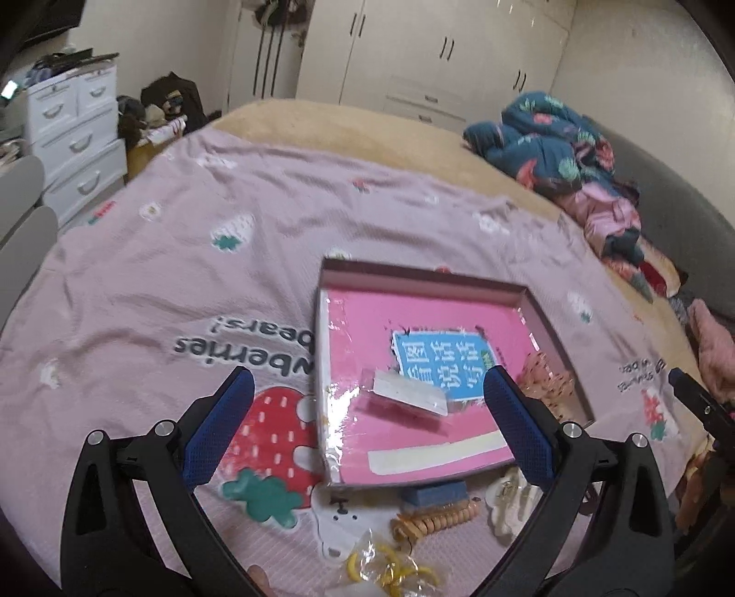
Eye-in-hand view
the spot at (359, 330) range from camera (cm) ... 29.2
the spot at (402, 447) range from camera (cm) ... 21.3
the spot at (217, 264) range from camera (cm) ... 29.2
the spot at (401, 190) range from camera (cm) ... 54.4
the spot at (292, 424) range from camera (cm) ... 20.8
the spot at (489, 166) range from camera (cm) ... 110.1
